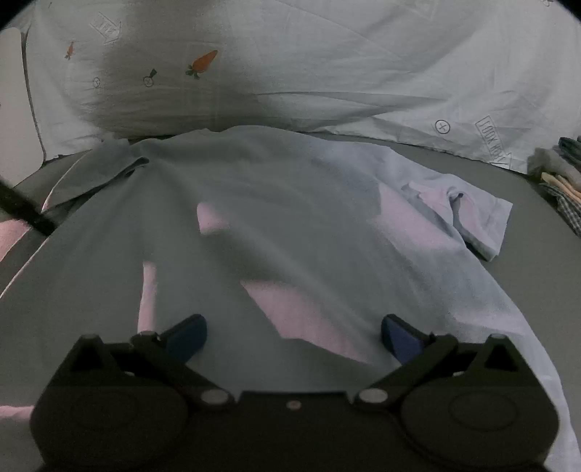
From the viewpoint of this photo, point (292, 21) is 28.8 centimeters away.
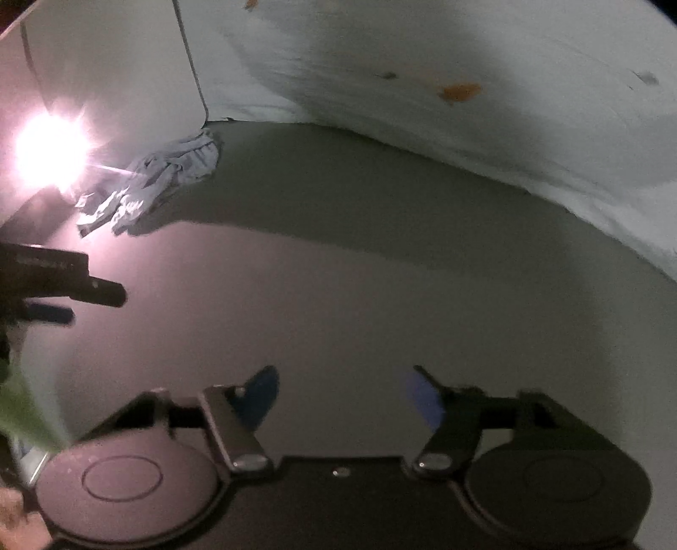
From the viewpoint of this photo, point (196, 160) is 56.3 centimeters away.
